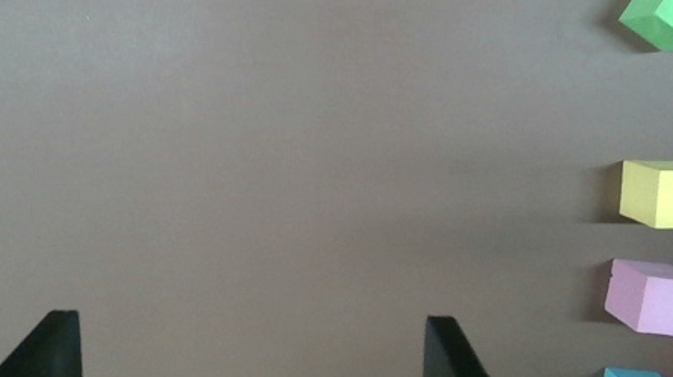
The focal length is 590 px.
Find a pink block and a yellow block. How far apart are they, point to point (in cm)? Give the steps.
Pink block: pixel (655, 299), depth ≈ 59.0 cm
Yellow block: pixel (666, 195), depth ≈ 57.4 cm
Gap across the image ≈ 10.8 cm
Depth gap = 59.0 − 57.4 = 1.6 cm
Straight-line distance = √(gap across the image² + depth gap²) = √(10.8² + 1.6²) = 10.9 cm
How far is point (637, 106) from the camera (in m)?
0.632
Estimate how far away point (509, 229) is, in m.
0.642
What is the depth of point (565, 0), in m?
0.622
